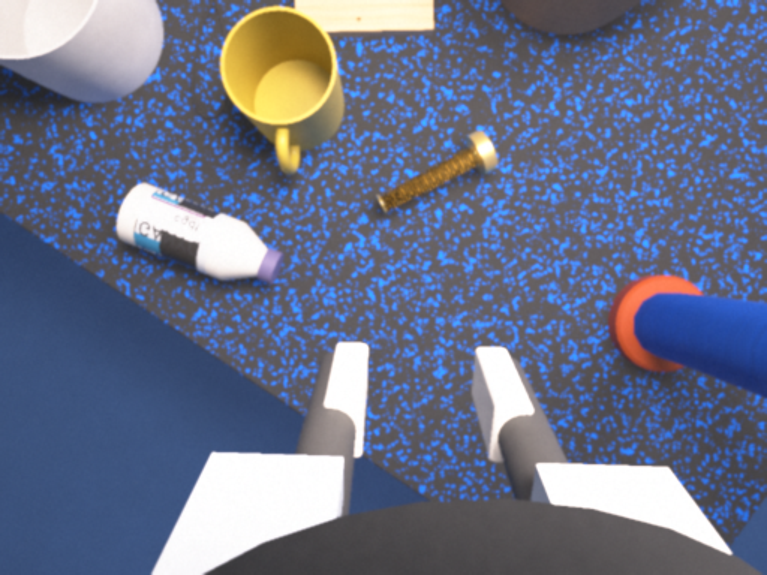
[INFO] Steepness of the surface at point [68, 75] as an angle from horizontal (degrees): 89
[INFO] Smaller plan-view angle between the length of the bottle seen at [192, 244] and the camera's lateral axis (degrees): 22
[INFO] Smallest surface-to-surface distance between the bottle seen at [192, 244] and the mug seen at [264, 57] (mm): 59
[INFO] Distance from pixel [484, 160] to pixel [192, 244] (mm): 262
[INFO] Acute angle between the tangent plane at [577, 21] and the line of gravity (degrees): 7
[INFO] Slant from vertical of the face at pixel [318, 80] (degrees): 90
